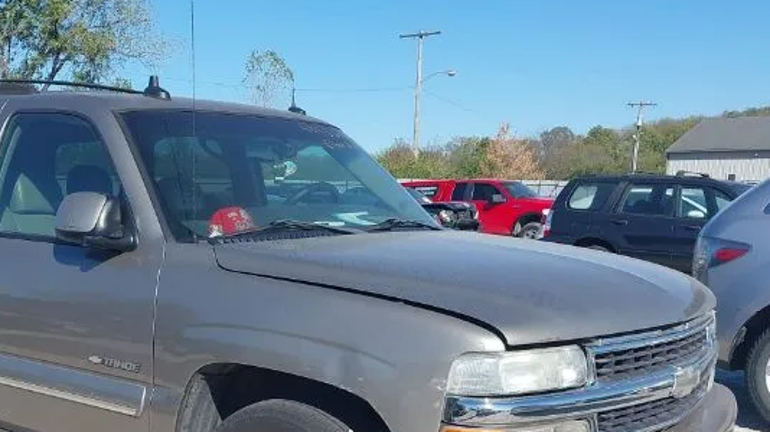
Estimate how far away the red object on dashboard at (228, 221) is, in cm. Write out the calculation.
Edge pixels: (207, 229), (252, 219)
Real size ≈ 18.2 cm
Size in the image = √((252 - 207)² + (229 - 219)²) = 46 px
Focal length ≈ 990 px
Distance from the camera = focal length × real size / size in the image = 990 × 18.2 / 46 = 391.7 cm
